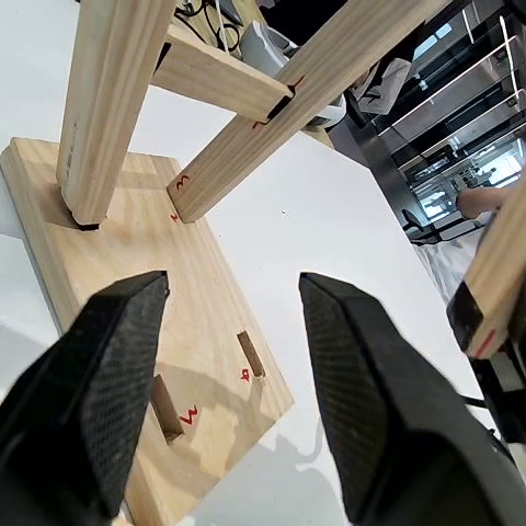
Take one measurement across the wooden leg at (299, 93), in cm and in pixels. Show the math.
Actual size ≈ 3.6 cm
Edge pixels: (281, 72), (316, 112)
Size in the image = sqrt((316 - 281)^2 + (112 - 72)^2) = 53 px
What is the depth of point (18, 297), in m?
0.20
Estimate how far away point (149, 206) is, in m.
0.27
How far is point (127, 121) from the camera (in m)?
0.16
